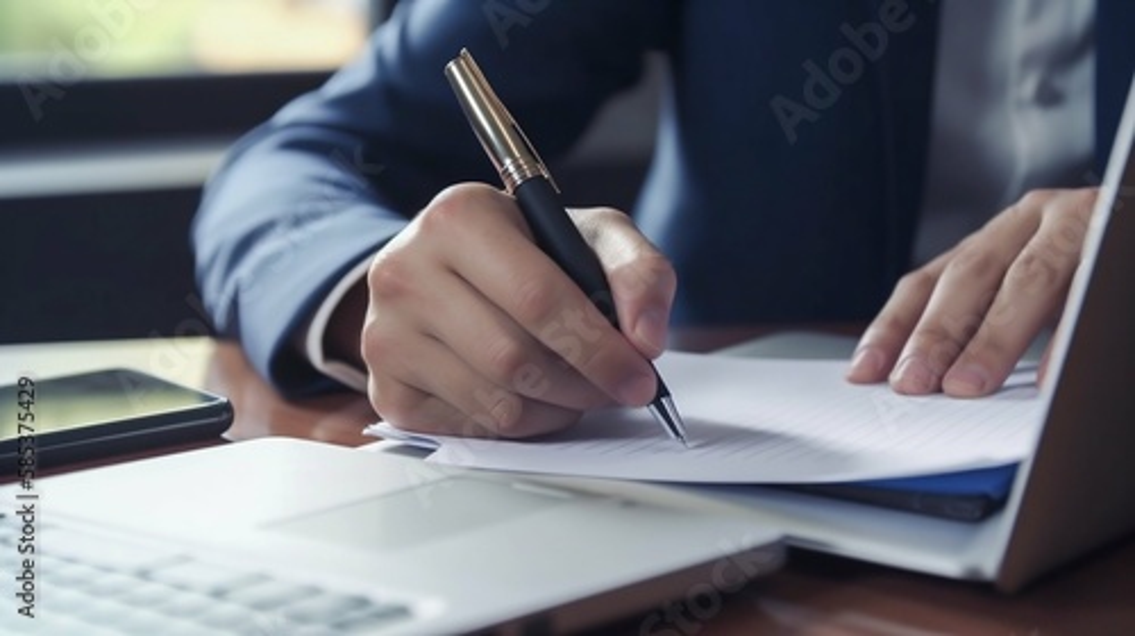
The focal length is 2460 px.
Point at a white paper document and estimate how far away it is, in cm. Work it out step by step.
Position in the image: (772, 430)
Endpoints: (368, 430), (1040, 421)
Apparent size = √((1040 − 368)² + (430 − 421)²) = 672 px
True size ≈ 21.2 cm
Distance = focal length × true size ÷ apparent size = 2460 × 21.2 ÷ 672 = 77.6 cm
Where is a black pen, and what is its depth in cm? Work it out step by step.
Position in the image: (541, 205)
Endpoints: (455, 60), (682, 441)
Apparent size = √((682 − 455)² + (441 − 60)²) = 443 px
True size ≈ 14.7 cm
Distance = focal length × true size ÷ apparent size = 2460 × 14.7 ÷ 443 = 81.6 cm
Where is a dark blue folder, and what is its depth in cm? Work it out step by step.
Position in the image: (929, 491)
Endpoints: (786, 487), (1011, 489)
Apparent size = √((1011 − 786)² + (489 − 487)²) = 225 px
True size ≈ 6.4 cm
Distance = focal length × true size ÷ apparent size = 2460 × 6.4 ÷ 225 = 70.0 cm
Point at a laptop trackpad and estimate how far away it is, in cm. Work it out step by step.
Position in the image: (423, 514)
Endpoints: (268, 528), (589, 496)
Apparent size = √((589 − 268)² + (528 − 496)²) = 323 px
True size ≈ 9.2 cm
Distance = focal length × true size ÷ apparent size = 2460 × 9.2 ÷ 323 = 70.1 cm
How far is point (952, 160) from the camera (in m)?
1.169
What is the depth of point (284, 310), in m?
0.952
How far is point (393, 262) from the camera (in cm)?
83.7
